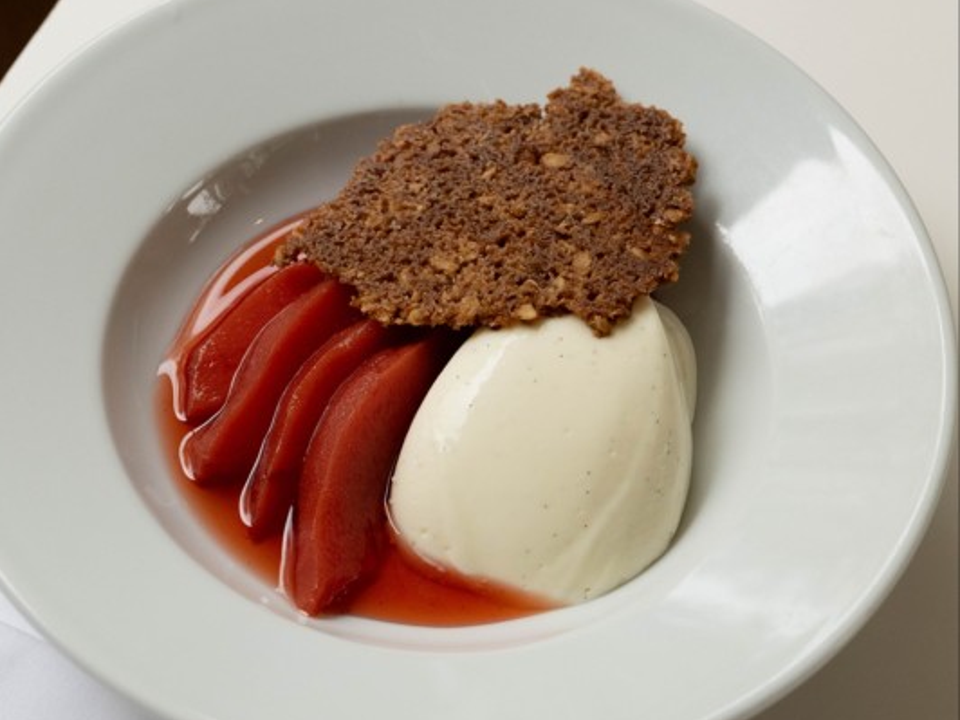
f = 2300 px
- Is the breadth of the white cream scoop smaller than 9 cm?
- Yes.
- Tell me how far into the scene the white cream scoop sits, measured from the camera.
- That's 52.7 cm.
